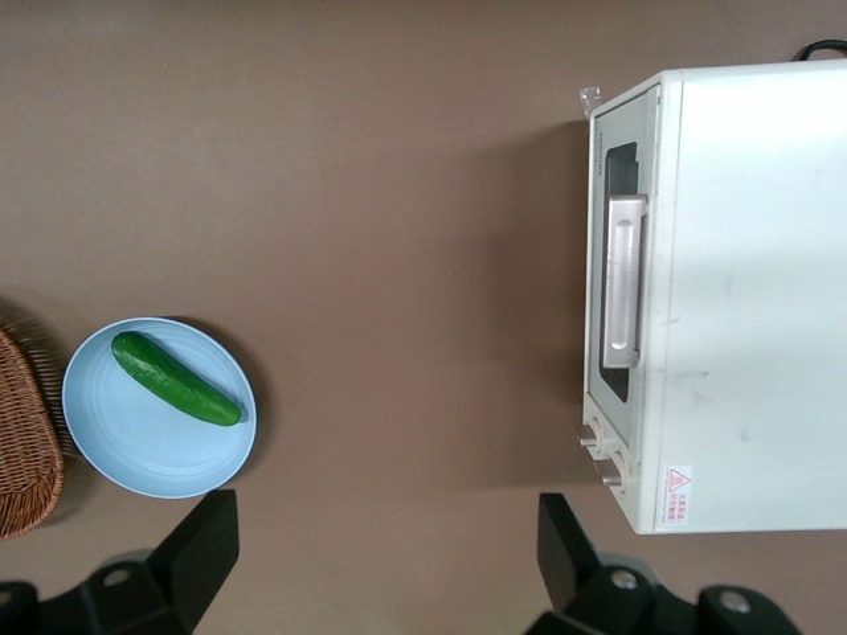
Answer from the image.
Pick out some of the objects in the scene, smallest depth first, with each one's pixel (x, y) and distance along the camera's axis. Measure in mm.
1. white toaster oven: [715, 396]; 388 mm
2. green cucumber: [148, 364]; 556 mm
3. brown wicker basket: [31, 457]; 611 mm
4. light blue plate: [131, 437]; 616 mm

